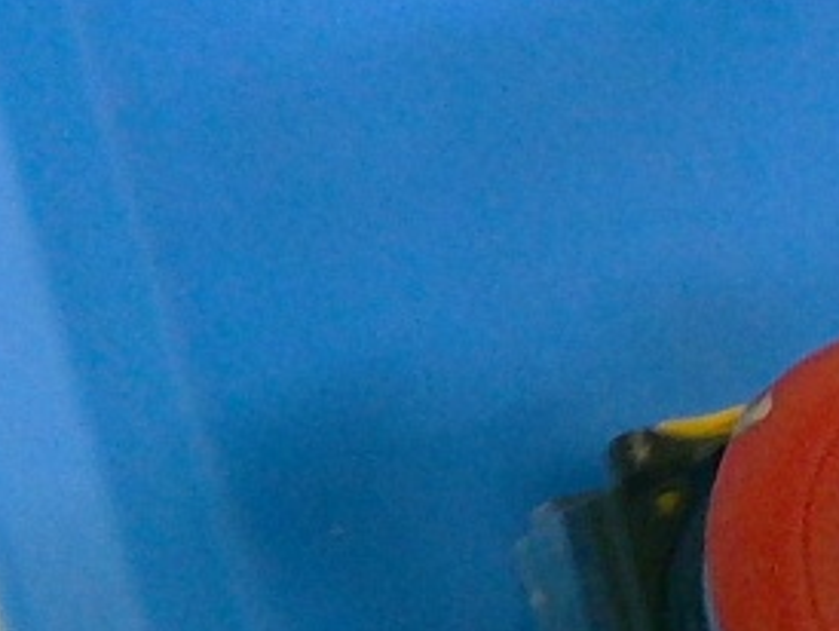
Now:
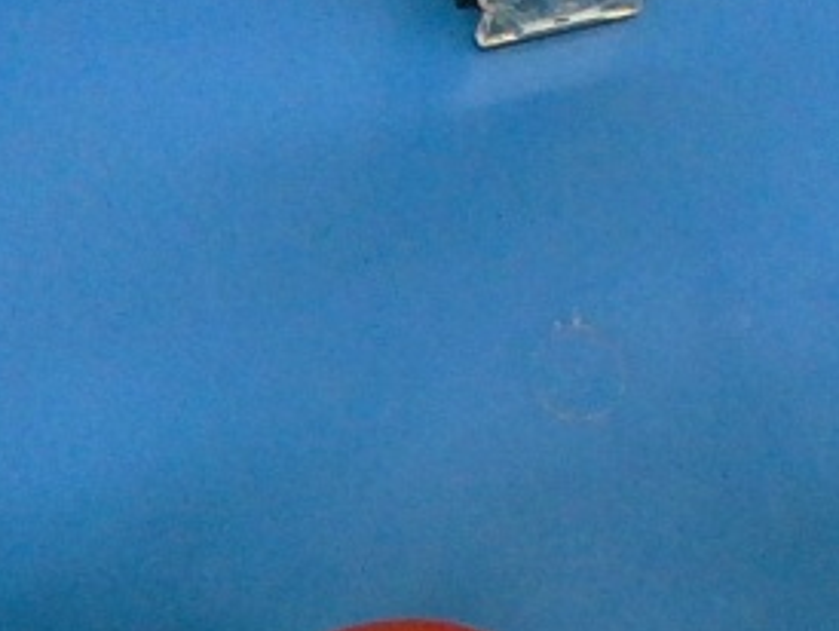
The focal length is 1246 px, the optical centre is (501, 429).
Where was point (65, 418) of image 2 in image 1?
[410, 191]
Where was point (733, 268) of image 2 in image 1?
out of view
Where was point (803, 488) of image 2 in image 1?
out of view
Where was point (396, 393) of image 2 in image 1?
[735, 187]
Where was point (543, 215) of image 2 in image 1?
out of view
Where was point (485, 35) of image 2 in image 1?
out of view
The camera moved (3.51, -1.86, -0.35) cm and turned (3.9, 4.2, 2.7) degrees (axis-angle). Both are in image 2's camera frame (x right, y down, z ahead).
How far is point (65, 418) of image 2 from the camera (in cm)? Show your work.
Match in image 1: (410, 191)
Lens distortion: small
Corrected for the turn = (410, 191) rotated by (-3.9, -4.2, -2.7) degrees = (310, 283)
Disparity in x = 310 - 65 = 245 px
Pixels from centre = 310 - 501 = -191 px
Depth = (focal length × move right - pixels from centre × move ahead) / disparity = (1246 × 3.51 - (-191) × (-0.35)) / 245 = (4373.46 - 66.85) / 245 = 4306.61 / 245 = 17.6 cm
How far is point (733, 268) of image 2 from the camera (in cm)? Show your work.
Match in image 1: out of view, so can't triangulate
Depth by eye ≈ 21.0 cm
